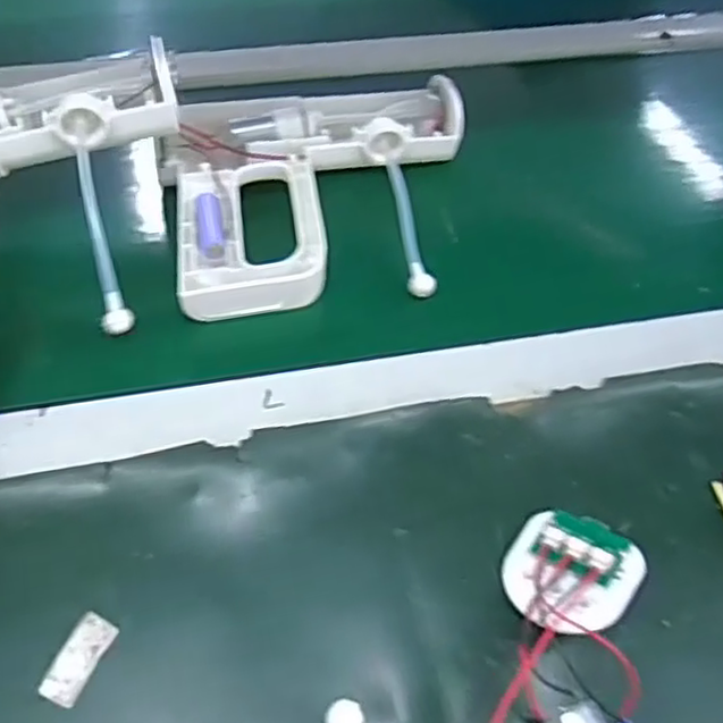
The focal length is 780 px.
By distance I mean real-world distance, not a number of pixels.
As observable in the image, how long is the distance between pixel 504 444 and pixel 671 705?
0.125 meters

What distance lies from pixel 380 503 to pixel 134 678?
125mm

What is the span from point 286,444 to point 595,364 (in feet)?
0.560

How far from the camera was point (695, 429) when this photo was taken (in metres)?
0.414

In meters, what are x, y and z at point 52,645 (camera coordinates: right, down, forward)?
(-0.127, 0.115, 0.324)

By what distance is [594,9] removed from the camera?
1.213 metres

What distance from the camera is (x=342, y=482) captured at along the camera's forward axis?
14.49 inches

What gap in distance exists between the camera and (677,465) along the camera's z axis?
40.2cm

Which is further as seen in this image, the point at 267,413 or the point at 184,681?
the point at 267,413

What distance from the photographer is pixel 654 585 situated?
363 mm

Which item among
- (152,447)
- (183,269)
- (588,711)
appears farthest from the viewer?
(183,269)

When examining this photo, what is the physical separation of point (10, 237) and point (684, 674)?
1.313 ft

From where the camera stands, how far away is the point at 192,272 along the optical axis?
0.434 m

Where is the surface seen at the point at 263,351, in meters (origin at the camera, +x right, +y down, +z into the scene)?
(-0.059, -0.007, 0.468)

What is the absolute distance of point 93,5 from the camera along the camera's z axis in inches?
34.41

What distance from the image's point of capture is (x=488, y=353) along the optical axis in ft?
1.433

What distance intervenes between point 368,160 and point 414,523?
0.859 ft

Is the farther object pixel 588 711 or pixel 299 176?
pixel 299 176

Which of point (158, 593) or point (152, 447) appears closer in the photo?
point (158, 593)

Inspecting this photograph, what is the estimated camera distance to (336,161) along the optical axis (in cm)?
51.1

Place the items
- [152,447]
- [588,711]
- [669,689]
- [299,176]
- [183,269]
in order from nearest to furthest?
[588,711] < [669,689] < [152,447] < [183,269] < [299,176]

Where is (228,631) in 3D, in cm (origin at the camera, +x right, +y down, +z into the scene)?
(-5.6, 11.1, 33.1)

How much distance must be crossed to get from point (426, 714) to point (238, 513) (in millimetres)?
113
